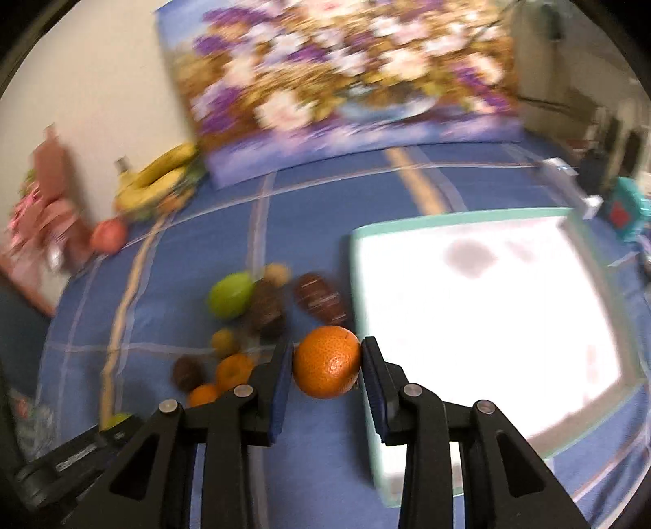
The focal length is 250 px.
Prompt: Does the point at [409, 379] lie beyond 3 inches of the camera? Return a boolean.
Response: True

Prompt: How far away does the point at [192, 285] sit from the point where this was shot in inches? A rough figure will do.
Response: 11

Prompt: How much is the distance from the point at [409, 379] to the point at [350, 334] in inches? A rough figure will do.
Response: 4

Prompt: camera to the point at [296, 96] distance pls
Give it in inches. A rough figure will do.
Response: 12

Prompt: distance camera the point at [139, 254]
Give it in inches. A rough figure will do.
Response: 14

